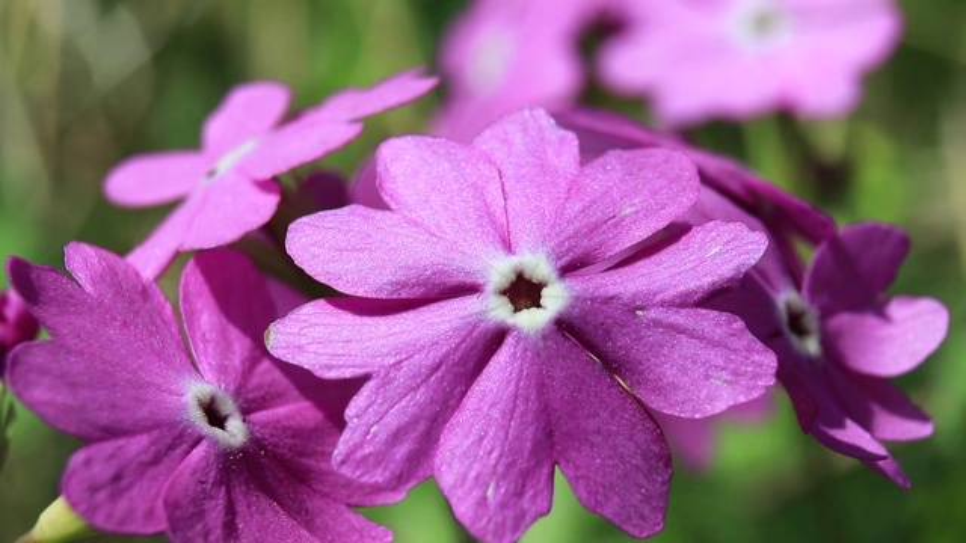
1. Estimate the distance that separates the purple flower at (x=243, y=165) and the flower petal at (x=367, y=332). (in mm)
Close to 14 millimeters.
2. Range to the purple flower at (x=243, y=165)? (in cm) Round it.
Roughly 9 centimeters.
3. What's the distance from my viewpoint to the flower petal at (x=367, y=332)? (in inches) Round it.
3 inches from the camera.
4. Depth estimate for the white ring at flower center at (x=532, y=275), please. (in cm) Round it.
That's 8 centimeters.
